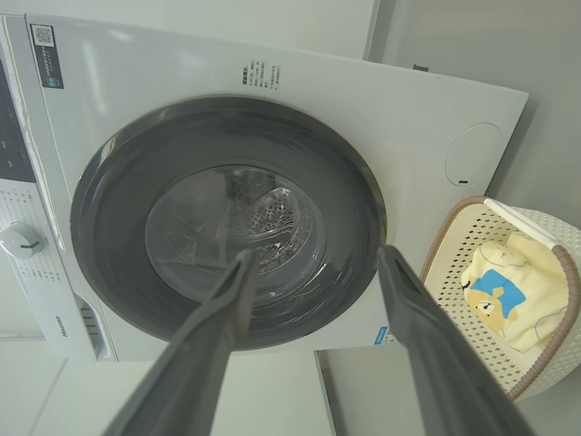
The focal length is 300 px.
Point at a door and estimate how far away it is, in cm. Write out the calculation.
Pixel: (115, 212)
Endpoints: (73, 202), (382, 240)
Size in the image = sqrt((382 - 73)**2 + (240 - 202)**2) = 311 px
Actual size ~ 45.8 cm
Distance from the camera = focal length * actual size / size in the image = 300 * 45.8 / 311 = 44.2 cm
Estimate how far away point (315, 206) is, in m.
0.512
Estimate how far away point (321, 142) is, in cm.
40.3
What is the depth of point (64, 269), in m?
0.468
